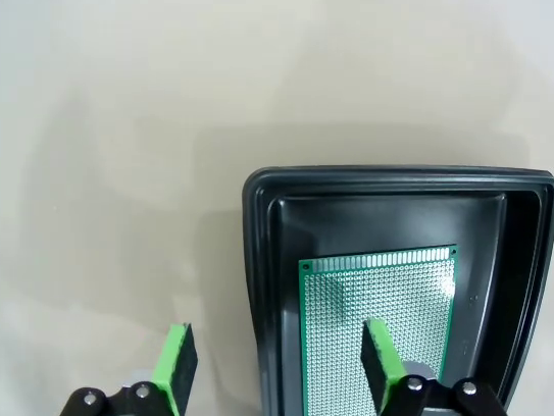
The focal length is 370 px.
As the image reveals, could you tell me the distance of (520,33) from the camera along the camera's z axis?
0.495 feet

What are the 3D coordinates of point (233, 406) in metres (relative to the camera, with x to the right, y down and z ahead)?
(-0.023, 0.105, 0.174)

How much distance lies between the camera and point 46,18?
0.13 m

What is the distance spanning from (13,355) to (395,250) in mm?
216

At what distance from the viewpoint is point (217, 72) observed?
14.5 centimetres

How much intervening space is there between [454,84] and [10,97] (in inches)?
8.30

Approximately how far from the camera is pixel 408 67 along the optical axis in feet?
0.49

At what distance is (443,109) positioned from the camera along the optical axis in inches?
6.12

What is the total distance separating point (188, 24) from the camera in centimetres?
14.0

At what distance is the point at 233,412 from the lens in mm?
175

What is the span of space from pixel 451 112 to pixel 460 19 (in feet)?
0.16

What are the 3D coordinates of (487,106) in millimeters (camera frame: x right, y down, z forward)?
(104, -51, 157)

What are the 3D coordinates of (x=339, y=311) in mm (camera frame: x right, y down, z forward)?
(30, 49, 168)

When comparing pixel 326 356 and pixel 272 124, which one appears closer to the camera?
pixel 272 124

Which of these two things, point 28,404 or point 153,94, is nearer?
point 153,94

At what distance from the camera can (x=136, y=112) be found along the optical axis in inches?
5.70

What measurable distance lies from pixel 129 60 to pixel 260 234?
0.306ft

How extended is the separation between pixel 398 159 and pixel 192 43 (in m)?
0.10

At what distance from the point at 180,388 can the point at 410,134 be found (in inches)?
5.51

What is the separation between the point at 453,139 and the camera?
158 millimetres
